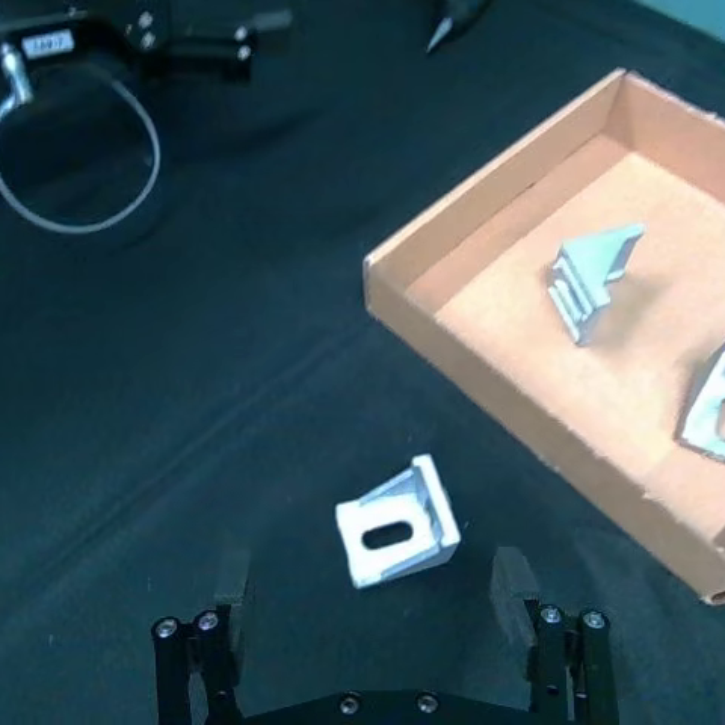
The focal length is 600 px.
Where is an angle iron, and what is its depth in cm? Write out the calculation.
Location: (397, 521)
Edges: (382, 485), (411, 572)
Span in the image = √((411 - 382)² + (572 - 485)²) = 92 px
Actual span ≈ 3.6 cm
Depth = focal length × actual span / span in the image = 600 × 3.6 / 92 = 23.5 cm
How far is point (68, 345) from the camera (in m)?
0.307
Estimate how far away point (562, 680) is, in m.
0.119
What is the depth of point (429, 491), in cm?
22.0
